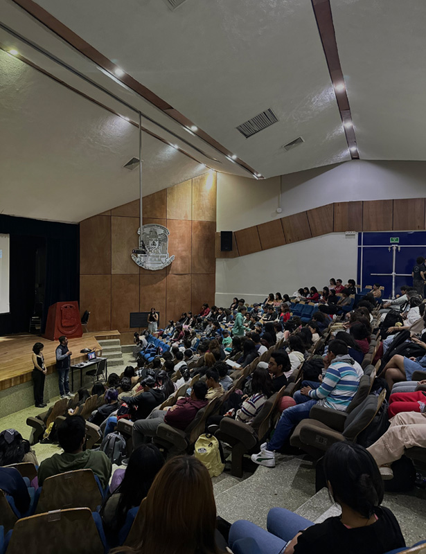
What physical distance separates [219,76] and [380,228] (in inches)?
302

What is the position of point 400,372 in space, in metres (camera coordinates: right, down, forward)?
(1.84, 0.94, 3.67)

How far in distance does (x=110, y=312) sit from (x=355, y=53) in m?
9.95

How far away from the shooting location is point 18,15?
4.24 metres

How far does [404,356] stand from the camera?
4004 millimetres

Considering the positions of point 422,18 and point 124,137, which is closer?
point 422,18

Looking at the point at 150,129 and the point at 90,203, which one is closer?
the point at 150,129

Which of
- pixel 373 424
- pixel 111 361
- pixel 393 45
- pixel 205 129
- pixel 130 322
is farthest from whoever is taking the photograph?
pixel 130 322

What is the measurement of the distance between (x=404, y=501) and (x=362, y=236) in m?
10.00

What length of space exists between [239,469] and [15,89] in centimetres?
597

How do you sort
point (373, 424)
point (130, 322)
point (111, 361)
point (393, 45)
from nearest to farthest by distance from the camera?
1. point (373, 424)
2. point (393, 45)
3. point (111, 361)
4. point (130, 322)

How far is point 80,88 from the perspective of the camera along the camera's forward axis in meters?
6.13

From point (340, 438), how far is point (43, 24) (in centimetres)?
529

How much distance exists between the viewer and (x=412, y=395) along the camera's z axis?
2738 millimetres

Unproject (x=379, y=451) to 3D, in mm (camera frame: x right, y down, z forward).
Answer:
(1046, 1097, 2350)

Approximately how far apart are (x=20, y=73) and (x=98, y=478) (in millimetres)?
5597

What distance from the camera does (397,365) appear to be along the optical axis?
3.74 meters

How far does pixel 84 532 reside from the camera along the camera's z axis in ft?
5.16

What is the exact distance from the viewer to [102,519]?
5.71 ft

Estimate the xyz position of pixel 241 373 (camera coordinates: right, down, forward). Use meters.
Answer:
(0.35, 1.18, 4.56)

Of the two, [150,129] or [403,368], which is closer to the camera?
[403,368]

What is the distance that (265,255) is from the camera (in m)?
13.0

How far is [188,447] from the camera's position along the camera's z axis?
354 cm
